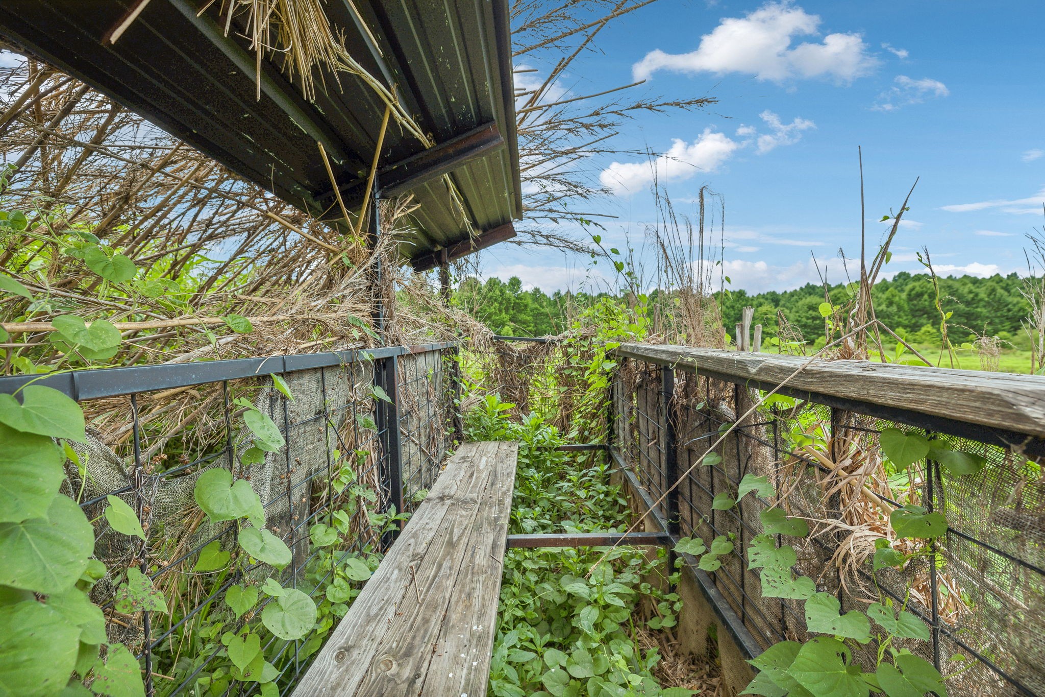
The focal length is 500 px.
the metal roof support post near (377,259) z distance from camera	231 centimetres.
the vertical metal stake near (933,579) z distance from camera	100 centimetres.
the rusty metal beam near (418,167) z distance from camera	233 centimetres.
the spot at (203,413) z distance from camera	142 centimetres.
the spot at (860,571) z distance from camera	114 centimetres.
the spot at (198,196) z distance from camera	239 centimetres.
